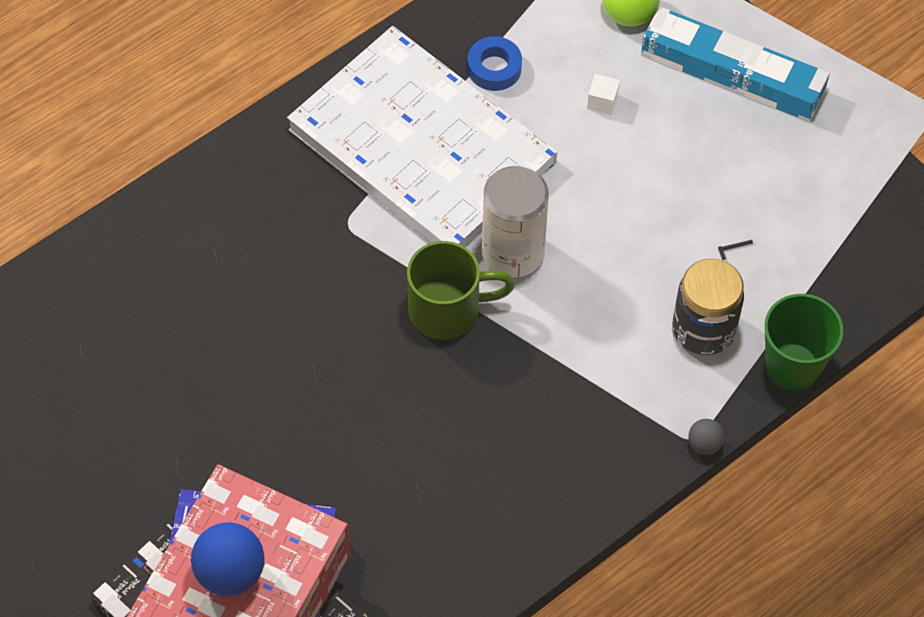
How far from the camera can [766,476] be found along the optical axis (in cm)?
320.7

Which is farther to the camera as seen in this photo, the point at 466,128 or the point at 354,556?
the point at 466,128

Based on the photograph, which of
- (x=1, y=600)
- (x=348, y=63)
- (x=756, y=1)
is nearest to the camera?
(x=1, y=600)

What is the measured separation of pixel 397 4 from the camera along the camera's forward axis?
3.603m

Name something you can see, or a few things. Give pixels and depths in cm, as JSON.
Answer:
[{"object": "book", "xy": [416, 137], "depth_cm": 242.1}]

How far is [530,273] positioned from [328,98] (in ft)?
0.981

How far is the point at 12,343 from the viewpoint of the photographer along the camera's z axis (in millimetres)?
2328

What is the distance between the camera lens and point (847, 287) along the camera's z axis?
2365 millimetres

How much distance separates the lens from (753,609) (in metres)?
3.109

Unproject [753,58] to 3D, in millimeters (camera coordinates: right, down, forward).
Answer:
(317, -272, 2460)

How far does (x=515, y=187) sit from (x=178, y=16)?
1446mm

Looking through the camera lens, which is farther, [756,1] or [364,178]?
[756,1]

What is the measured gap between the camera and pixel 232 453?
2269mm

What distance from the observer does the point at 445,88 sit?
2.452 meters

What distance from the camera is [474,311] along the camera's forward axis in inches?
91.22

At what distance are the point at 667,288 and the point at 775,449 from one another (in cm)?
92.4

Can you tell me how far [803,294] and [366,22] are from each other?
4.846 feet

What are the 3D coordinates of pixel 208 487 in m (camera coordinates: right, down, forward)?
(-0.238, 0.167, 2.120)
